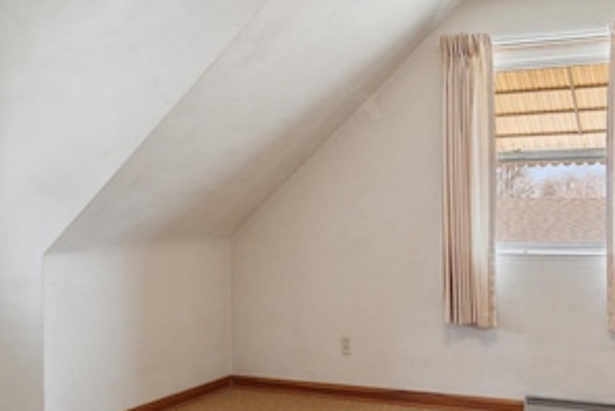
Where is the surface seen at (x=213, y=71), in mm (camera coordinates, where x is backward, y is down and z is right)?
(-3517, -616, -413)

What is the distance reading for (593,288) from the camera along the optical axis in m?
3.89

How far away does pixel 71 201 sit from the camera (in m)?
3.88

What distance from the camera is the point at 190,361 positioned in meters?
4.82

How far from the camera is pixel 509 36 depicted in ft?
13.7

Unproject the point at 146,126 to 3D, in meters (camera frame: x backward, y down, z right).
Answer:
(-3.67, -0.37, -0.74)

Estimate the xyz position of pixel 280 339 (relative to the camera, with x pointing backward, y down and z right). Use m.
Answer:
(-4.98, 0.93, -0.17)

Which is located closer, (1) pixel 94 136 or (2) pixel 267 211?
(1) pixel 94 136

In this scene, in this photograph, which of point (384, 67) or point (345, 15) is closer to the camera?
point (345, 15)

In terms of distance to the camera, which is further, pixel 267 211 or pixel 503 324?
pixel 267 211

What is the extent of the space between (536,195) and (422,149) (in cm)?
79

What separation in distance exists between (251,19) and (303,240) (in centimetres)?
189

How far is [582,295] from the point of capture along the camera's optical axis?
12.9ft

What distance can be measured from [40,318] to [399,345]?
2.04m

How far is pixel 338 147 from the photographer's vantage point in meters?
4.79

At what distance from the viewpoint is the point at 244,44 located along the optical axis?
3.46 meters

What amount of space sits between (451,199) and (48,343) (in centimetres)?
233

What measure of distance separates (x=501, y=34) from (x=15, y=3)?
2.64 m

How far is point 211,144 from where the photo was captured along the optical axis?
404 centimetres

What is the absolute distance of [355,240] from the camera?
4704 mm

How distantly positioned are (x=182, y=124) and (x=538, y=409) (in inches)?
99.7
